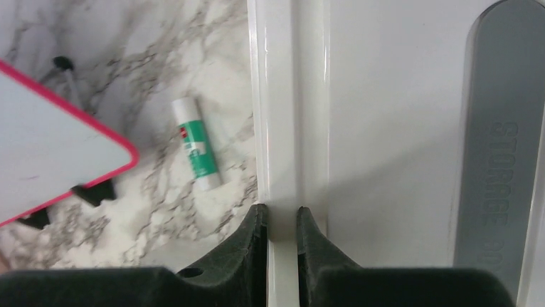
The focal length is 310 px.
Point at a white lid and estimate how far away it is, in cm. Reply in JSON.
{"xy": [186, 112], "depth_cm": 26.0}
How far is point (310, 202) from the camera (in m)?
0.159
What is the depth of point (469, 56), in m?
0.145
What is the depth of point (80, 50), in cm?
33.0
